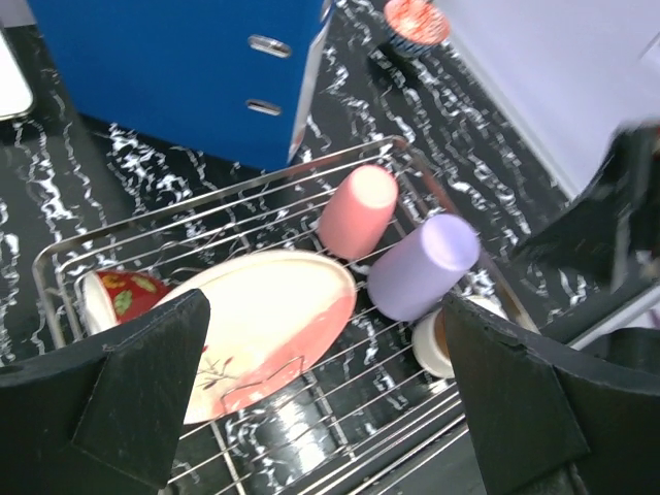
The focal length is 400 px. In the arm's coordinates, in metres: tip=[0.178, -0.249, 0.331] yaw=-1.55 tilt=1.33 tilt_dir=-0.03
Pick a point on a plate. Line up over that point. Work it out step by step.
Plate: pixel (283, 303)
Where the gripper would land: (264, 394)
Error right in the image: about 0.001 m
Error up in the image: about 0.060 m
Image right, in the arm's axes = (cos(yaw), sin(yaw)) = (cos(-1.55), sin(-1.55)) = (0.021, -1.000)
Image up, in the arm's axes = (-sin(yaw), cos(yaw)) = (1.000, 0.021)
Move = error right * image right + error up * image up = 0.001 * (0.021, -1.000) + 0.060 * (1.000, 0.021) = (0.060, 0.000) m
Target = tip + move = (0.178, -0.249) + (0.060, 0.000) = (0.238, -0.249) m
Distance to move = sqrt(0.060^2 + 0.000^2) = 0.060 m
Lined up to begin with (within 0.02 m)? 0.060 >= 0.02, so no
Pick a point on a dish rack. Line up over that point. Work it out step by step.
Dish rack: pixel (333, 433)
Where the gripper would land: (264, 394)
Error right in the image: about 0.078 m
Error up in the image: about -0.035 m
Image right, in the arm's axes = (cos(yaw), sin(yaw)) = (cos(-1.55), sin(-1.55)) = (0.021, -1.000)
Image up, in the arm's axes = (-sin(yaw), cos(yaw)) = (1.000, 0.021)
Move = error right * image right + error up * image up = 0.078 * (0.021, -1.000) + (-0.035) * (1.000, 0.021) = (-0.033, -0.079) m
Target = tip + move = (0.178, -0.249) + (-0.033, -0.079) = (0.145, -0.328) m
Distance to move = sqrt((-0.033)^2 + (-0.079)^2) = 0.086 m
Lined up to begin with (within 0.02 m)? 0.086 >= 0.02, so no
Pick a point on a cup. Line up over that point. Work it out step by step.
Cup: pixel (356, 216)
Where the gripper would land: (264, 394)
Error right in the image: about 0.075 m
Error up in the image: about 0.169 m
Image right, in the arm's axes = (cos(yaw), sin(yaw)) = (cos(-1.55), sin(-1.55)) = (0.021, -1.000)
Image up, in the arm's axes = (-sin(yaw), cos(yaw)) = (1.000, 0.021)
Move = error right * image right + error up * image up = 0.075 * (0.021, -1.000) + 0.169 * (1.000, 0.021) = (0.171, -0.071) m
Target = tip + move = (0.178, -0.249) + (0.171, -0.071) = (0.349, -0.320) m
Distance to move = sqrt(0.171^2 + (-0.071)^2) = 0.185 m
Lined up to begin with (within 0.02 m)? 0.185 >= 0.02, so no
